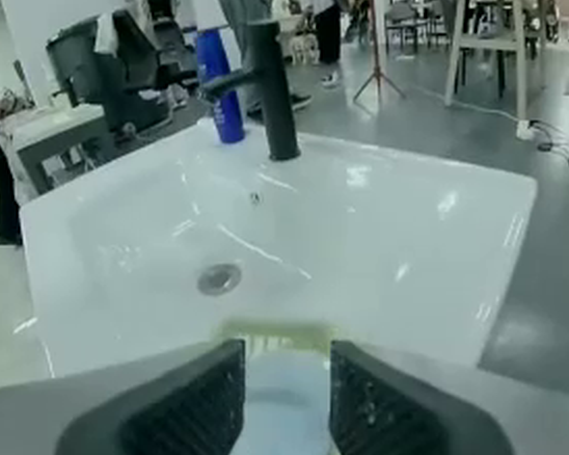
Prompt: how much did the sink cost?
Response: can't tell from the photo

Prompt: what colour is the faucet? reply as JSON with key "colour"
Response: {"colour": "black"}

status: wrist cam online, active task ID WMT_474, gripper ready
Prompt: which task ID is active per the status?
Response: The active task ID is WMT_474.

Prompt: Estimate depth: the faucet at (x=277, y=123). Roughly is fine.
Response: The camera sees the faucet at (x=277, y=123) at a depth of 39 centimeters.

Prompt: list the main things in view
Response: sink, faucet, bottle, gripper jaws, tripod stand, chairs

